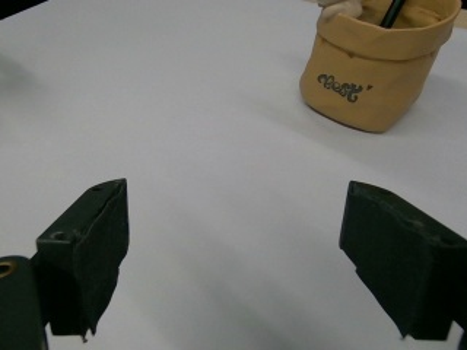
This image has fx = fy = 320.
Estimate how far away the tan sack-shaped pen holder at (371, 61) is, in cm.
20.1
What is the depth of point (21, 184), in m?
0.247
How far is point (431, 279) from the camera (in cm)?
6.6
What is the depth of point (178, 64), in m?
0.334
